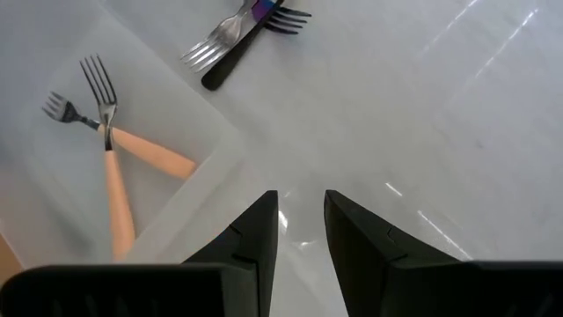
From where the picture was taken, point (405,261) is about 6 centimetres away.
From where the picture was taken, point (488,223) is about 21 centimetres away.
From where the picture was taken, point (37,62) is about 33 centimetres away.
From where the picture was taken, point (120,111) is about 29 centimetres away.
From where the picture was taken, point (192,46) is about 29 centimetres away.
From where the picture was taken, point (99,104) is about 30 centimetres away.
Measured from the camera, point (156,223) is 27 centimetres away.
